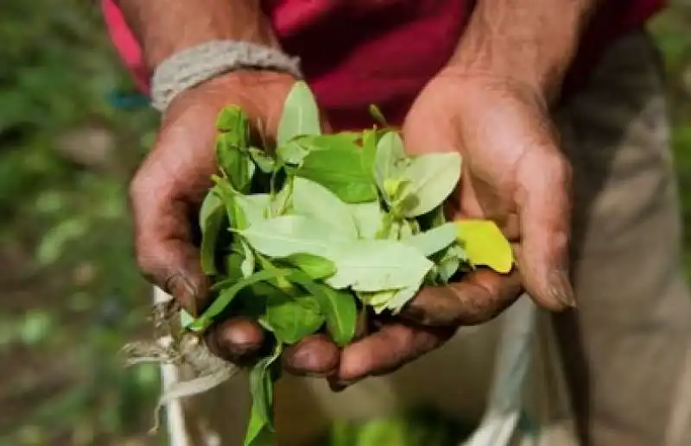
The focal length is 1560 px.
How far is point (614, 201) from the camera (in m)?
0.914
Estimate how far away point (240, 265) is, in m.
0.690
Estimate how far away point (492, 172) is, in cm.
71.0
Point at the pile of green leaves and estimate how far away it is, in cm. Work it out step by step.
Location: (325, 233)
Opposite edges: (185, 313), (459, 173)
Apparent size = √((459 − 185)² + (313 − 173)²) = 308 px
Physical size ≈ 13.5 cm
Distance = focal length × physical size ÷ apparent size = 1560 × 13.5 ÷ 308 = 68.4 cm
